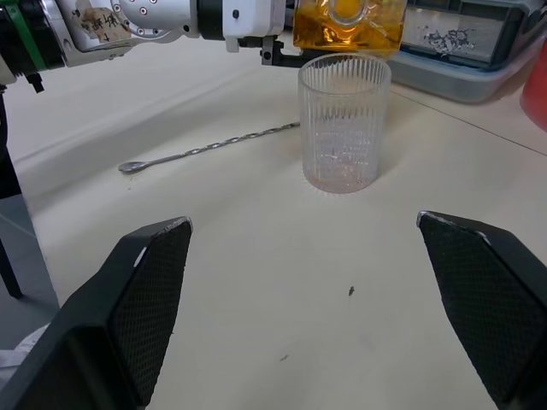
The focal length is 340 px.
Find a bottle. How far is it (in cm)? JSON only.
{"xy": [349, 24], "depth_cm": 25.5}
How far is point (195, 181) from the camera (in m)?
0.307
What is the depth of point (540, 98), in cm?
30.9
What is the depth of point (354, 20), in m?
0.254
